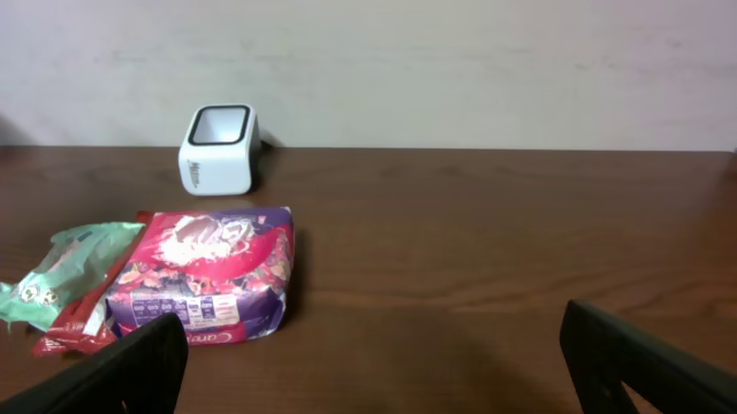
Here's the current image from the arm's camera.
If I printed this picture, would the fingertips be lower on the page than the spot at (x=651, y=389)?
no

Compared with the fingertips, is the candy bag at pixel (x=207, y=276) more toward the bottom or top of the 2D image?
top

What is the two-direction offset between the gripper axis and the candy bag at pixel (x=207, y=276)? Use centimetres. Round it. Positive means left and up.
12, -9

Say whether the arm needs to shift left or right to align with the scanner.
left

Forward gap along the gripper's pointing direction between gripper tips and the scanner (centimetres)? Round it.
37

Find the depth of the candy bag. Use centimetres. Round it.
27

